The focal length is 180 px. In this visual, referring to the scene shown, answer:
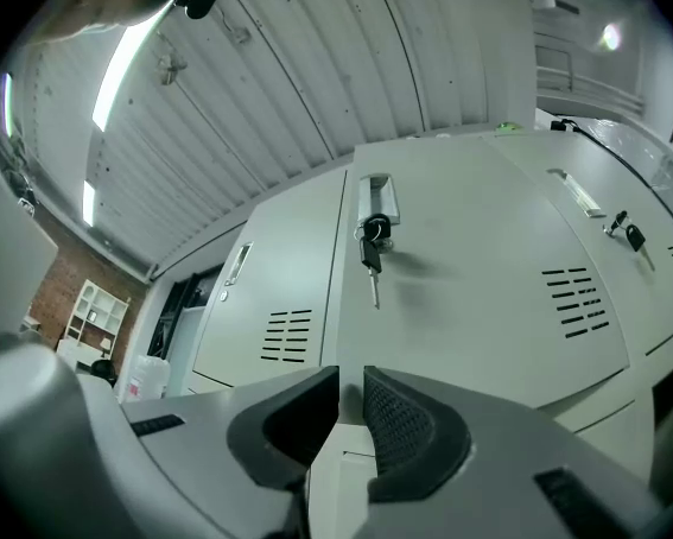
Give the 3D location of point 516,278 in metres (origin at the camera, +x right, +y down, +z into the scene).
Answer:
(0.153, 0.005, 0.111)

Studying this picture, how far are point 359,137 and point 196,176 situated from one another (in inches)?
61.98

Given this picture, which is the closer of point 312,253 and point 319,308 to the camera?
point 319,308

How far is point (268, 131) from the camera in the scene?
3.789 ft

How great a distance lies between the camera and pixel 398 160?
0.234 m

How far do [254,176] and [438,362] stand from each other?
1.844 metres

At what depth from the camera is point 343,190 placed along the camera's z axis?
31.7 cm

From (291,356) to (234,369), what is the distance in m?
0.097

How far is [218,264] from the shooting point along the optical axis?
221.6 centimetres

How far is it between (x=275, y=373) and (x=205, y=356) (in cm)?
16.5

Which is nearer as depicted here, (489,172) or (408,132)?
(489,172)

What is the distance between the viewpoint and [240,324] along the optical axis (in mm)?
239

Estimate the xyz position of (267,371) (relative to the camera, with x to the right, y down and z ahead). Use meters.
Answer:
(-0.077, 0.110, 0.176)

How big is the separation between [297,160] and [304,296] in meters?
1.499

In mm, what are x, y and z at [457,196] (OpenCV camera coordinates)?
(129, -81, 164)

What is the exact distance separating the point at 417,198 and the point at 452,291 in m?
0.110

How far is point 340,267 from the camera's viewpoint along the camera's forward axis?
213mm

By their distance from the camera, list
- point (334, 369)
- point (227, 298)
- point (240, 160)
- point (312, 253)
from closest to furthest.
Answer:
1. point (334, 369)
2. point (312, 253)
3. point (227, 298)
4. point (240, 160)

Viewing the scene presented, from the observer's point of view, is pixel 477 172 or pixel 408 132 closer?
pixel 477 172

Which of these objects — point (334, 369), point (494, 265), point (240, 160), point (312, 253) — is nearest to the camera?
point (334, 369)

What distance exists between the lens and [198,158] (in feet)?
4.269

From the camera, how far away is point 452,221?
5.94 inches

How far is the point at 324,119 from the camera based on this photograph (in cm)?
107.4
